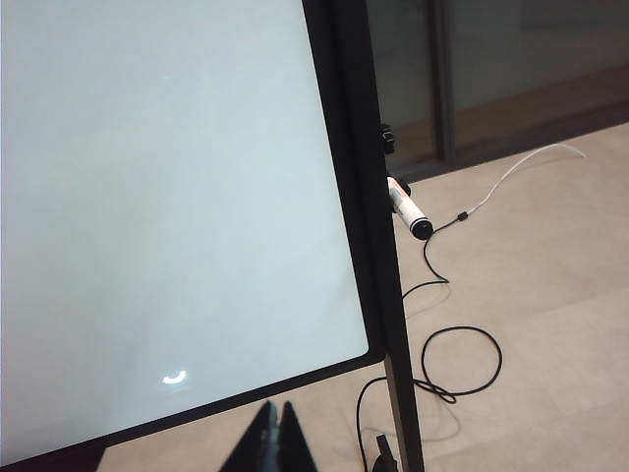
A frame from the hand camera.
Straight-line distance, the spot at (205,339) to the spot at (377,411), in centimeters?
Approx. 89.2 centimeters.

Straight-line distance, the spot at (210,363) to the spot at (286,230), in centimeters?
Approx. 15.6 centimeters.

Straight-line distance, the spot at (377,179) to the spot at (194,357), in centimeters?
Approx. 23.6 centimeters.

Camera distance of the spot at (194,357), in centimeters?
Approx. 41.5 centimeters.

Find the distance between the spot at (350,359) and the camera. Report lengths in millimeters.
Approx. 461 millimeters.

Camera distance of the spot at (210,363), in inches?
Approx. 16.6 inches.

